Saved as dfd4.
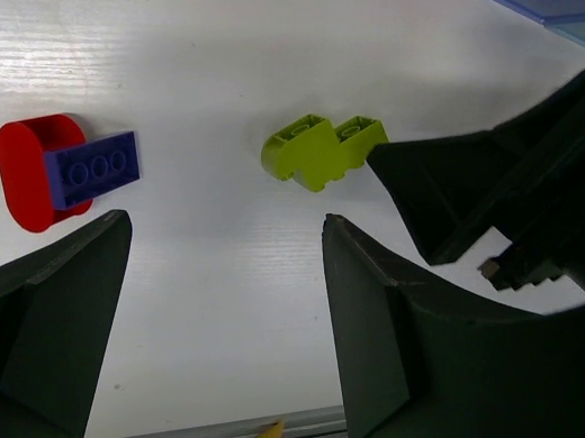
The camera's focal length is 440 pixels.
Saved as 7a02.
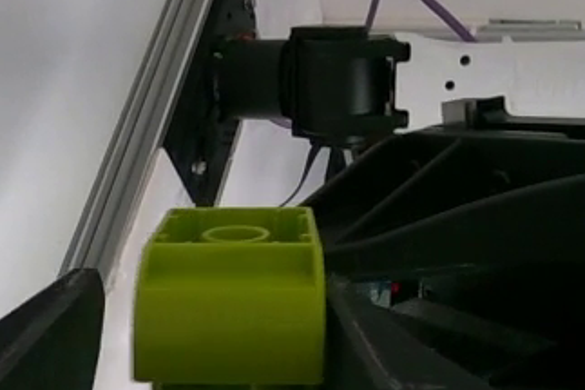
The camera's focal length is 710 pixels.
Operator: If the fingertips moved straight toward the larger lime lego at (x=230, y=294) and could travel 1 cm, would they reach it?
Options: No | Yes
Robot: No
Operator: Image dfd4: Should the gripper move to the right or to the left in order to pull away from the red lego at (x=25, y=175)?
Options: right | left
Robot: right
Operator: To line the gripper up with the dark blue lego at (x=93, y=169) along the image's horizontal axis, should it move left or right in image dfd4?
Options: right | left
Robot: left
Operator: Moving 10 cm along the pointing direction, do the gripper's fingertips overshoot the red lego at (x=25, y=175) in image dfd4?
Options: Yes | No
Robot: Yes
